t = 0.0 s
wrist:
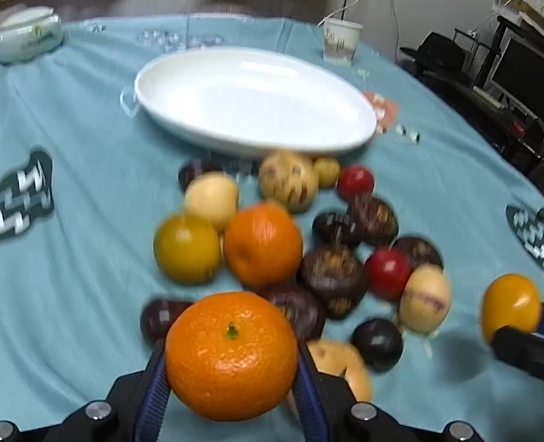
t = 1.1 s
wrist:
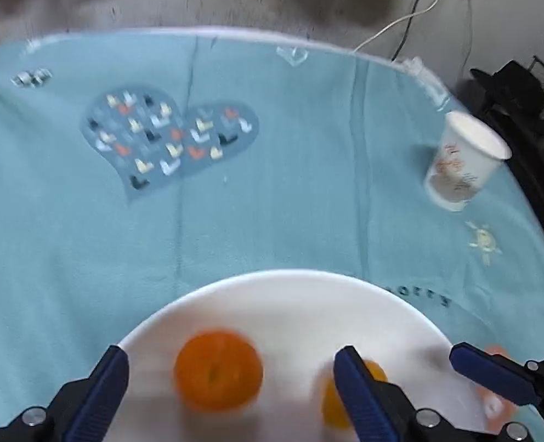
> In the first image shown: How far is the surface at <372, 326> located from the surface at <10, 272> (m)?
Approximately 0.221 meters.
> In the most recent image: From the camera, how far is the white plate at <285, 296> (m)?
Approximately 0.189 meters.
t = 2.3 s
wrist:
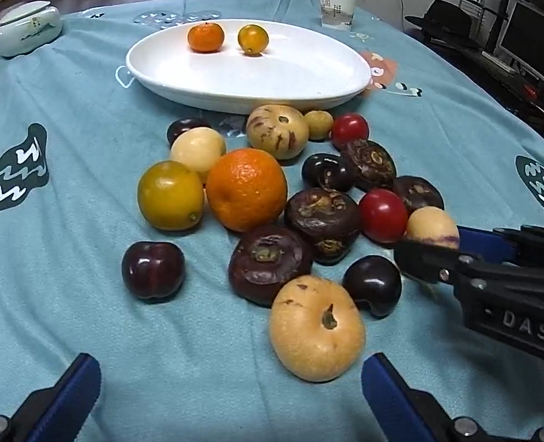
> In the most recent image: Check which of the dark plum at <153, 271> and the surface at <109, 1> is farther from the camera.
The surface at <109, 1>.
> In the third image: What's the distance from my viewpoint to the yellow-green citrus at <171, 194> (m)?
Approximately 0.172 meters.
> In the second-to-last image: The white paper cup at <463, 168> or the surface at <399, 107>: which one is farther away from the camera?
The surface at <399, 107>.
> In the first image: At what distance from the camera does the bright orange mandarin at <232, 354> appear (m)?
Approximately 0.089 meters.
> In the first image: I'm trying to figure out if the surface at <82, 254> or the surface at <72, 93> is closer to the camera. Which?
The surface at <82, 254>.
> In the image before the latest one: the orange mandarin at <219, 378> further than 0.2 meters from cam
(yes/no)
No.
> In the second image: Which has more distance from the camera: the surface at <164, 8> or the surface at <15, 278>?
The surface at <164, 8>.
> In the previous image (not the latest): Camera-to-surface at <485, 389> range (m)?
Approximately 0.204 meters.
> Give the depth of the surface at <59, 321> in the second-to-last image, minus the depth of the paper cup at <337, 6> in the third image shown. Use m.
-0.324 meters.
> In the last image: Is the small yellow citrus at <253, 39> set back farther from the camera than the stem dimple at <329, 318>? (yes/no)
Yes.
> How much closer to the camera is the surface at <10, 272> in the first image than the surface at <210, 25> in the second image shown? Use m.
0.658 meters.
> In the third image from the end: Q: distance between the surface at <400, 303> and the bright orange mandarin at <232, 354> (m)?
Approximately 0.140 meters.
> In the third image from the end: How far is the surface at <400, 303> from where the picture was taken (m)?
Approximately 0.194 meters.
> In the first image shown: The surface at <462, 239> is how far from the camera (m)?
Approximately 0.274 meters.
